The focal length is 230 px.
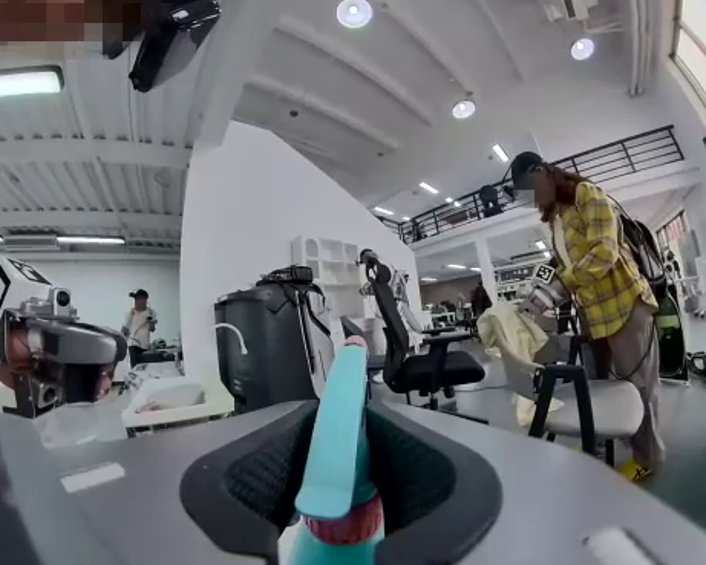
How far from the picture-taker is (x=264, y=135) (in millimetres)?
3074

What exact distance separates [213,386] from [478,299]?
16.683ft

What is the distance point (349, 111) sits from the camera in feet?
17.84

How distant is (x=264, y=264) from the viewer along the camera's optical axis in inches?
105.19

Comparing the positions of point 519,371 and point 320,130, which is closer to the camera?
point 519,371

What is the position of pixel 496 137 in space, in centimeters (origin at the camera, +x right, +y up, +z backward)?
(468.8, 470.7, -606.6)

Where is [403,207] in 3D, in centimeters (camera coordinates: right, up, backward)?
(225.6, 334.0, -986.8)

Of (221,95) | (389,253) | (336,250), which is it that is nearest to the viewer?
(221,95)

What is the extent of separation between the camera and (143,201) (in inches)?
101.58

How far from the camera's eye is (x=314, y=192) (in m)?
3.50

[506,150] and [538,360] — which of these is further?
[506,150]

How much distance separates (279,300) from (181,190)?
103.42 inches

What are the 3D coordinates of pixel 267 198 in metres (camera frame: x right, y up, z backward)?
(-1.156, 1.142, -2.895)

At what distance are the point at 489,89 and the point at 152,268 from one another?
29.807 feet

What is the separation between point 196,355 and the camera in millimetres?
1472

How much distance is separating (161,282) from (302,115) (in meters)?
5.30

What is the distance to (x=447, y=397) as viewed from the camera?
1.32 m

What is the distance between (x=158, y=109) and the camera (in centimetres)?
134.5

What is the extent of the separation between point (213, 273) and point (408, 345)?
153.1 centimetres

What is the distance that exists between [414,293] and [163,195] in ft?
15.85

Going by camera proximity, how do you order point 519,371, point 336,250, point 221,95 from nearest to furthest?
point 519,371
point 221,95
point 336,250

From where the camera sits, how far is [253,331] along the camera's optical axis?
1364 mm

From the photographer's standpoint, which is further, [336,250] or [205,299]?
[336,250]
